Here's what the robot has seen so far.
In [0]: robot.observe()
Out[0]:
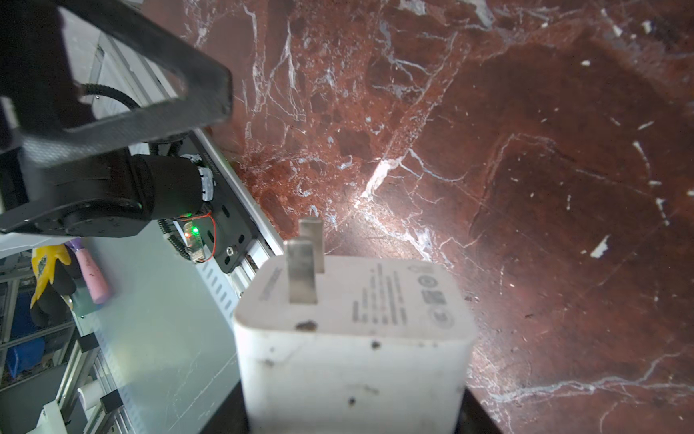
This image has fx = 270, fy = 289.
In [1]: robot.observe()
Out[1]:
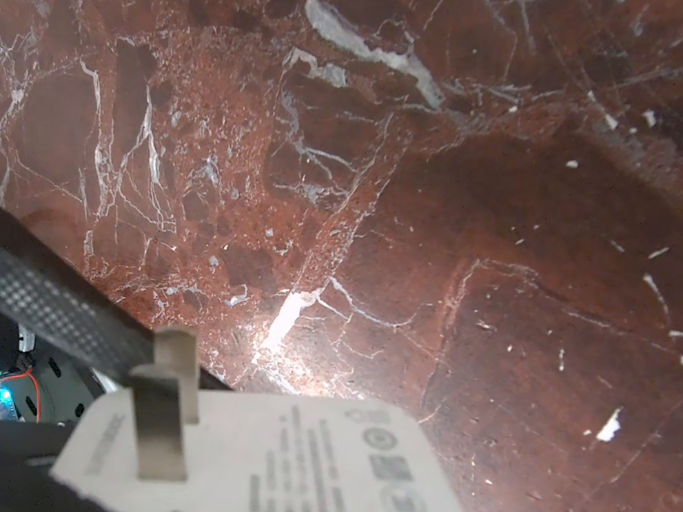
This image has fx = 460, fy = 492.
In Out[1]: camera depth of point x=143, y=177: 279 mm
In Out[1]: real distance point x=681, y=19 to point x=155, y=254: 250 mm
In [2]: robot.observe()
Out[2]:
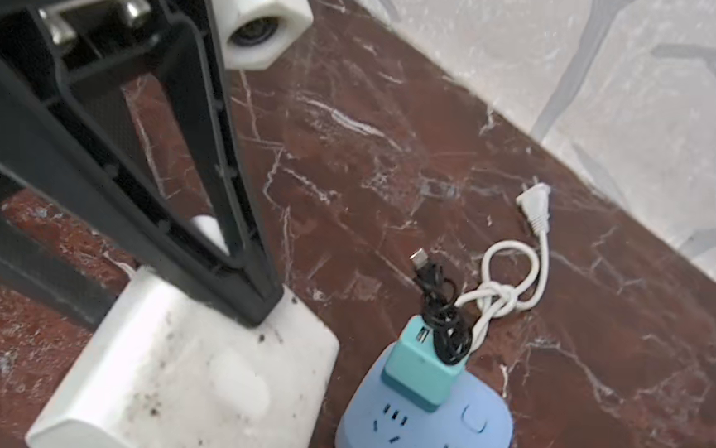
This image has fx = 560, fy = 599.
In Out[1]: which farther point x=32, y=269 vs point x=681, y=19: Point x=681, y=19
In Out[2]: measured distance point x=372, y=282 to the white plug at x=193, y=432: 351 mm
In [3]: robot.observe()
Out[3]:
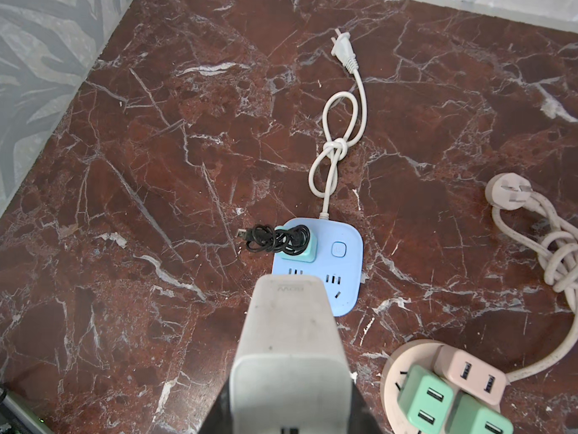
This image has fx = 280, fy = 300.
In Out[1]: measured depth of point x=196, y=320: 263 mm
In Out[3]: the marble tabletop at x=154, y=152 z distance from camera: 435 mm
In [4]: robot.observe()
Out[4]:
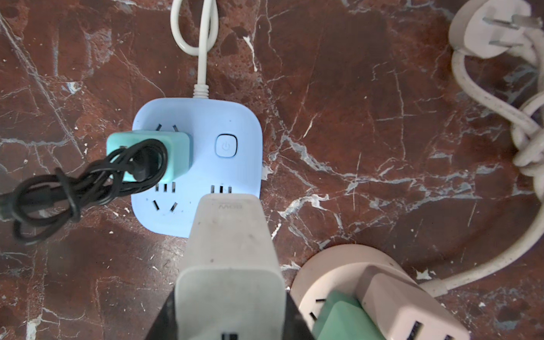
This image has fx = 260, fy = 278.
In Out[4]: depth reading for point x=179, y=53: 196 mm
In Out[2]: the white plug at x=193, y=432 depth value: 110 mm
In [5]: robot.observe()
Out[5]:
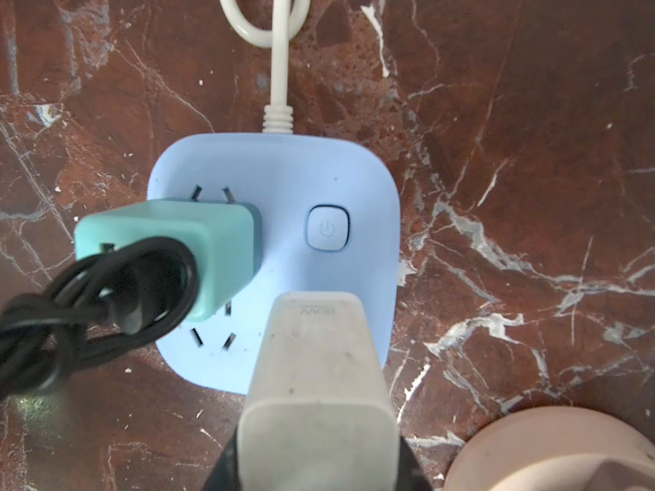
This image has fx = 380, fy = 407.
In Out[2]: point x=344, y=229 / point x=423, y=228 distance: 78 mm
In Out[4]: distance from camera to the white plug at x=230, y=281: 74 mm
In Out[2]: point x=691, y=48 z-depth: 576 mm
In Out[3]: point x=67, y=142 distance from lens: 474 mm
